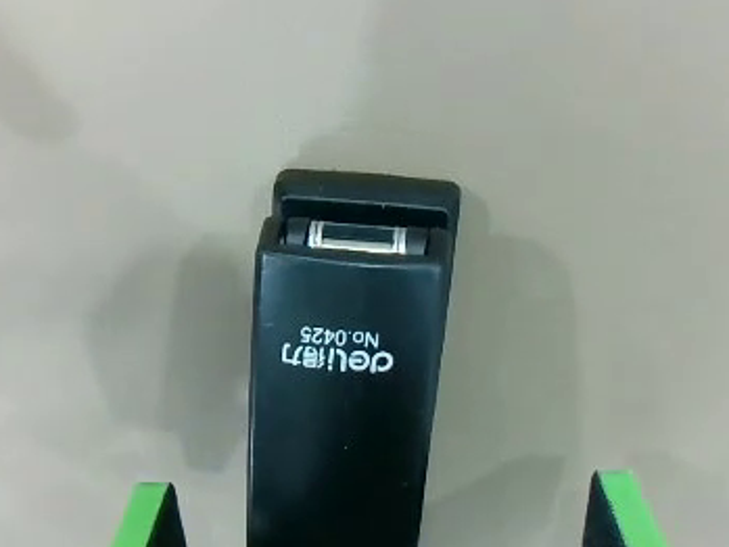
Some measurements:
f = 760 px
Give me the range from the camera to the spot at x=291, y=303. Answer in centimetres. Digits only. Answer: 10.8
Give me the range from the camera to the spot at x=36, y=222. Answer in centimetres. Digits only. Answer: 14.3
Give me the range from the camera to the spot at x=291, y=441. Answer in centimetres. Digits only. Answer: 11.4
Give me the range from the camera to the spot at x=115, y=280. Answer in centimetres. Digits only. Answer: 14.8
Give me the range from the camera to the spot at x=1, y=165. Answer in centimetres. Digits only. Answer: 13.8
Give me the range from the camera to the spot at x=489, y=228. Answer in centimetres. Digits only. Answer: 13.6
